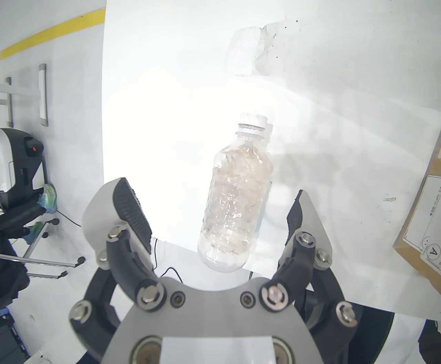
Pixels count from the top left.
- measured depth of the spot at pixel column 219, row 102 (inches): 8.1
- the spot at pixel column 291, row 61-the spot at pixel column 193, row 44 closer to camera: spot at pixel column 291, row 61
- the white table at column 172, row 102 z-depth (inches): 9.0
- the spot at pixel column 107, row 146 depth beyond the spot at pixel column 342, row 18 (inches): 5.5
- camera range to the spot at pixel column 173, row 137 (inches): 9.4
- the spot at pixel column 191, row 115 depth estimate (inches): 8.7
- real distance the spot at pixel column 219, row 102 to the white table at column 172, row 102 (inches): 2.8
